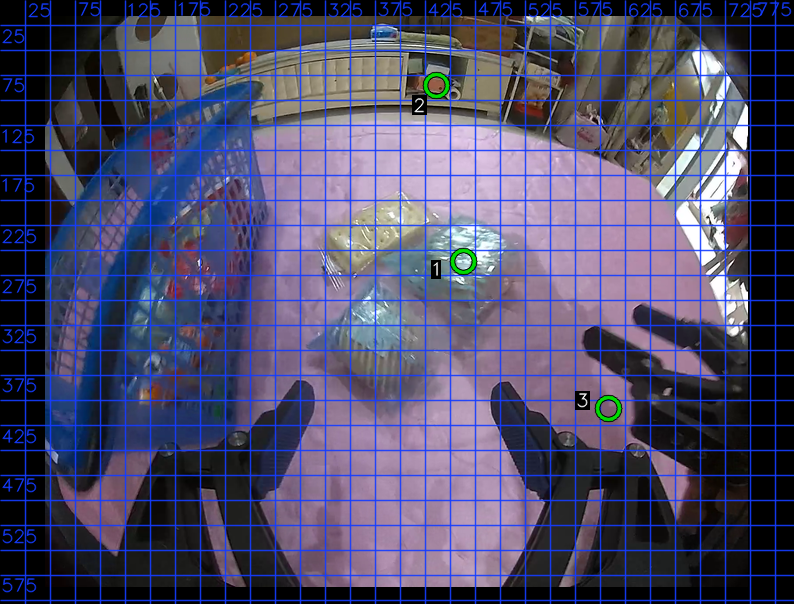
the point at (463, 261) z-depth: 16.7 cm.
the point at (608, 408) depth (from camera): 15.9 cm.
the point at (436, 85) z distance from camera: 105.8 cm.
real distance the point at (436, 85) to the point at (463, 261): 148.6 cm.
